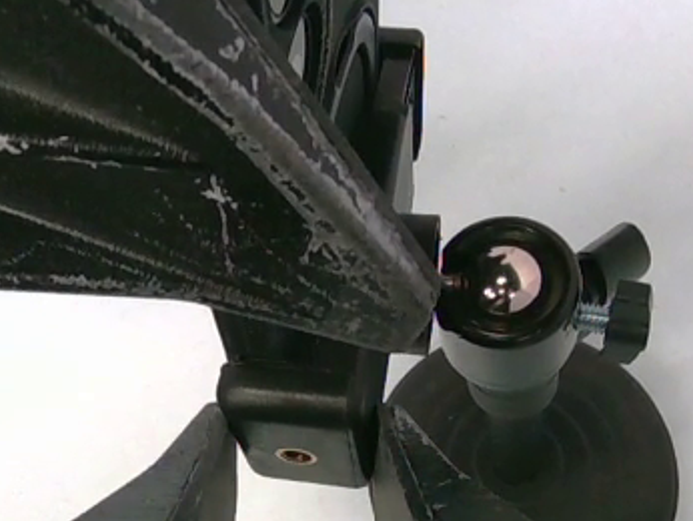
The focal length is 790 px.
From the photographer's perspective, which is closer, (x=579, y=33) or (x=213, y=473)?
(x=213, y=473)

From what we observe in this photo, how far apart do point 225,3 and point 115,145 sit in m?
0.019

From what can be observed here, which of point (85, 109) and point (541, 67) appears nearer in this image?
point (85, 109)

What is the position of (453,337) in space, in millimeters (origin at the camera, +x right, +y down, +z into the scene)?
(20, 15, 150)

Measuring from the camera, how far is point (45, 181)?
0.086 metres

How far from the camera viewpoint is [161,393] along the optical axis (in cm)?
34.4

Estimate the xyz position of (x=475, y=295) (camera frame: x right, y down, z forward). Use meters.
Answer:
(0.024, 0.007, 0.147)

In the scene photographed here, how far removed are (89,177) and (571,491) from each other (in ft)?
0.801

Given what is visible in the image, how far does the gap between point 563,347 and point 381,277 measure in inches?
2.87

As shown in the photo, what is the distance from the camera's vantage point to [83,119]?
78 mm

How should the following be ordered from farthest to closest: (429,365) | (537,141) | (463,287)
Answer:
(537,141) → (429,365) → (463,287)

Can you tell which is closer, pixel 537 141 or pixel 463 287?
pixel 463 287

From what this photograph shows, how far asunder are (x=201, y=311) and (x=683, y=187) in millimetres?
216

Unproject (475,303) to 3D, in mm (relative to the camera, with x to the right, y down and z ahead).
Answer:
(24, 8, 147)

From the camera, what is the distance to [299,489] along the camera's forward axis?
0.323 ft

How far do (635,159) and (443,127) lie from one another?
86mm

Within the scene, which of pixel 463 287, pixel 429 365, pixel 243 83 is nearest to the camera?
pixel 243 83

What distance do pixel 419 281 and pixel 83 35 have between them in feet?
0.165

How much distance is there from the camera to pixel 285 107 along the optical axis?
0.249 ft

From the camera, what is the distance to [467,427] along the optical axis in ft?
0.963

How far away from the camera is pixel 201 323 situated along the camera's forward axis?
1.164 ft

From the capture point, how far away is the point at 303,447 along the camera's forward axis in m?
0.116

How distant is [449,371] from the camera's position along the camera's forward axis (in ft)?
1.004
